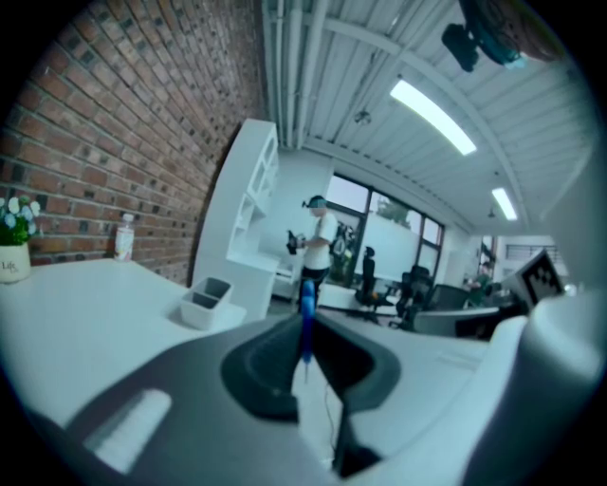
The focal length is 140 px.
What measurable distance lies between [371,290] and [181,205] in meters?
2.347

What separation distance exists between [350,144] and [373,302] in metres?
2.689

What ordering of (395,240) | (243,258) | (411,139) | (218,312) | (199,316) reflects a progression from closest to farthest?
(199,316) → (218,312) → (243,258) → (411,139) → (395,240)

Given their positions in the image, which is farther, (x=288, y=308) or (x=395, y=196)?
(x=395, y=196)

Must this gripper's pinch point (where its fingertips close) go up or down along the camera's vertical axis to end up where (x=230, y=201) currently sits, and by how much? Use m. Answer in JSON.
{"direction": "up", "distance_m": 0.356}

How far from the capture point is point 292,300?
7.394 ft

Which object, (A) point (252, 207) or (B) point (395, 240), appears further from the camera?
(B) point (395, 240)

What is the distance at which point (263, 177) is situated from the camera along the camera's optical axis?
1214 mm

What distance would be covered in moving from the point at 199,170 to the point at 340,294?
2.506 m

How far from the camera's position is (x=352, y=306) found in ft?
7.891

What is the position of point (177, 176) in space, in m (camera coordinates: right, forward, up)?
(-0.708, 0.602, 0.379)

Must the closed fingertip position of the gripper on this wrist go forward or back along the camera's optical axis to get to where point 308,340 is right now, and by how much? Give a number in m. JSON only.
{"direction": "back", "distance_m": 0.019}

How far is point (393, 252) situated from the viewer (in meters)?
2.949

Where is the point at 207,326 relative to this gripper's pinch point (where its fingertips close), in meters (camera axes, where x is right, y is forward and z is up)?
(-0.225, 0.148, -0.131)

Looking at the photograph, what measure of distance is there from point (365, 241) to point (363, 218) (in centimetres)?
47.5

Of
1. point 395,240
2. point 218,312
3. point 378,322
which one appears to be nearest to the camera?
point 218,312

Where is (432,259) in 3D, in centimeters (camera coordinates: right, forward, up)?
(353.8, 316.3, -43.9)

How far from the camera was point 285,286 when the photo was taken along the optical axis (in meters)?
2.288

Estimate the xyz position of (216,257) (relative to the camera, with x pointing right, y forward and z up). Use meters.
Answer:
(-0.632, 0.936, -0.101)

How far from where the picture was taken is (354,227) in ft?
9.187

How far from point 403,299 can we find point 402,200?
234.6 cm

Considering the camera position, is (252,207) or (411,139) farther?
(411,139)

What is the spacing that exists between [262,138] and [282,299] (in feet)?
7.172

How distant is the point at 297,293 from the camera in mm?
2278

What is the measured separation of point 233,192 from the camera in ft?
3.106

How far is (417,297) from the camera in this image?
1740 mm

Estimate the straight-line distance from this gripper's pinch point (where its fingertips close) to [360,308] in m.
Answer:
2.783
